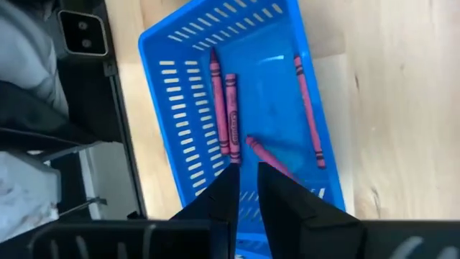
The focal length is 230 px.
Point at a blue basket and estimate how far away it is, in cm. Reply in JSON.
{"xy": [253, 29], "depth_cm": 17.4}
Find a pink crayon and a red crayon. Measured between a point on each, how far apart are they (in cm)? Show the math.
Pink crayon: pixel (231, 78), depth ≈ 19.0 cm
Red crayon: pixel (221, 116), depth ≈ 19.9 cm
Difference in the image plane ≈ 3.1 cm
Depth difference = 19.9 − 19.0 = 0.9 cm
Distance = √(difference in the image plane² + depth difference²) = √(3.1² + 0.9²) = 3.2 cm
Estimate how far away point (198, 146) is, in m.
0.190
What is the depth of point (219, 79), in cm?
19.7
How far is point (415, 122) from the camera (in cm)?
13.8
